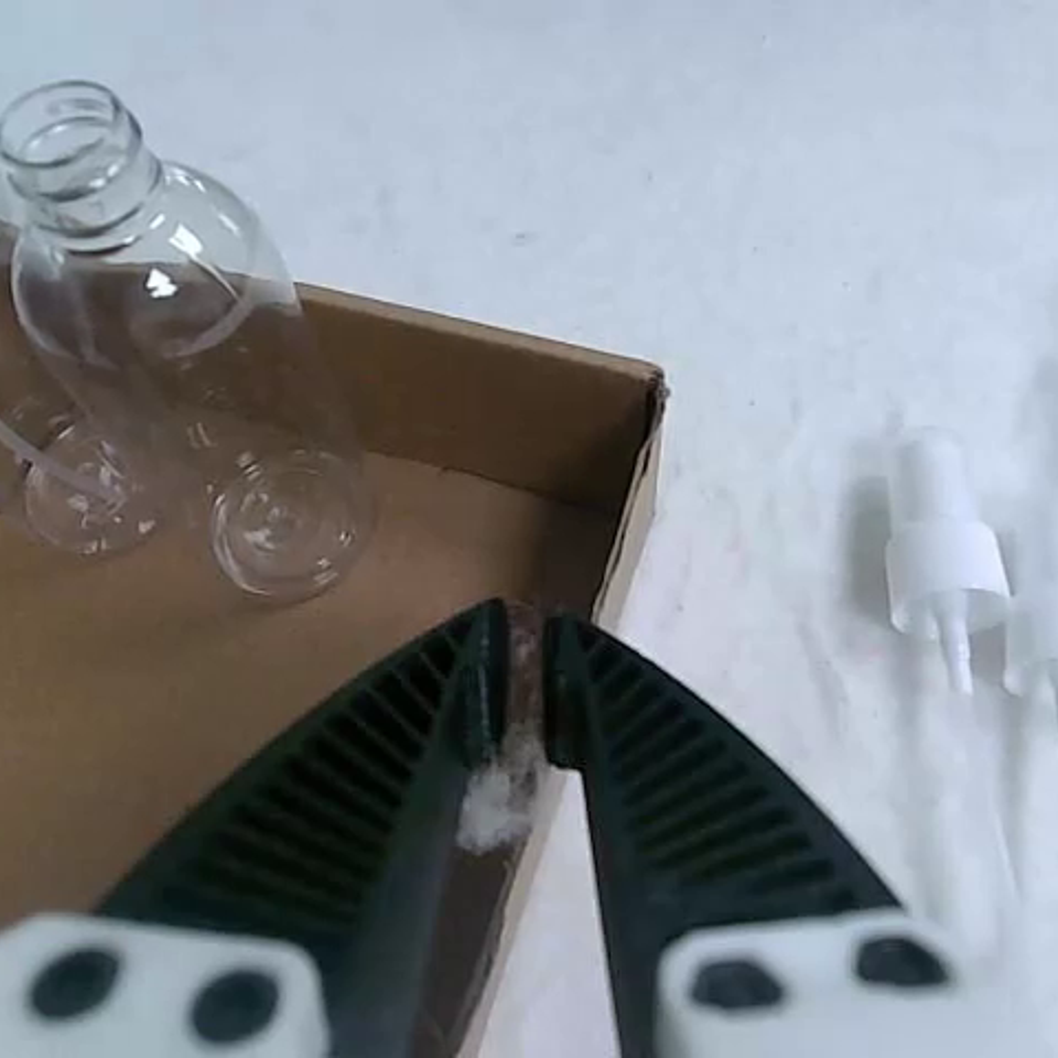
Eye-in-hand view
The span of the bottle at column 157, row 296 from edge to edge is 0.042 metres.
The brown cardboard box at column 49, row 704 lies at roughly 0.220 metres from the camera.
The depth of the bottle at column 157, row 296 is 0.153 metres.
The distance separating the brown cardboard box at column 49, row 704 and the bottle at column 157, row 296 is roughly 0.111 metres.
